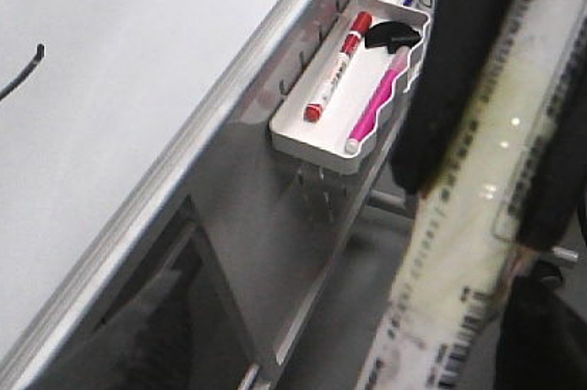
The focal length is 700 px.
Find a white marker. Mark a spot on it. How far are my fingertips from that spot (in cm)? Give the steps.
Where the fingertips would meet: pixel (344, 323), depth ≈ 11.6 cm
White marker: pixel (458, 255), depth ≈ 9.9 cm
Ahead = object depth - fingertip depth = 9.9 - 11.6 = -1.7 cm
Right of the fingertips ≈ 1.6 cm
Down from the fingertips ≈ -1.4 cm
Distance = √(ahead² + right² + down²) = √((-1.7)² + 1.6² + (-1.4)²) = 2.7 cm
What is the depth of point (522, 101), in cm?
10.2
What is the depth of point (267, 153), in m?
0.612
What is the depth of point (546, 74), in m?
0.102
